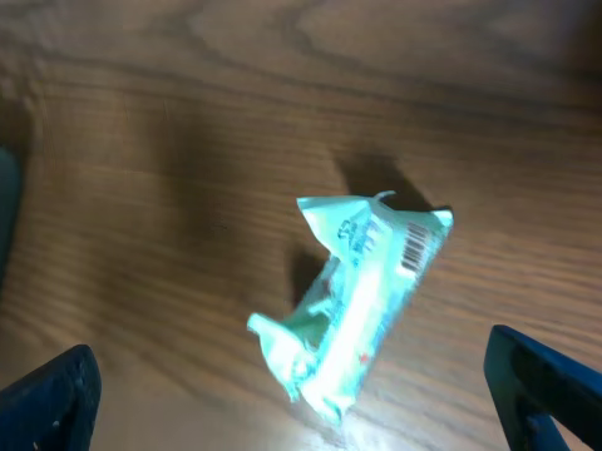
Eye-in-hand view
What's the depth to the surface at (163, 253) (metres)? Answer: Around 0.278 metres.
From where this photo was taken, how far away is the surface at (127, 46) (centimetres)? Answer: Somewhere near 30.4 centimetres.
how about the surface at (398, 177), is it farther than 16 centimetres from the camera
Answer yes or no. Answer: yes
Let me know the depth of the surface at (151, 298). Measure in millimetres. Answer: Somewhere near 278 millimetres.
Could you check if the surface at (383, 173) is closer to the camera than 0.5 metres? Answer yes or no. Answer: yes
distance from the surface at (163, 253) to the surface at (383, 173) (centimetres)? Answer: 15.6 centimetres
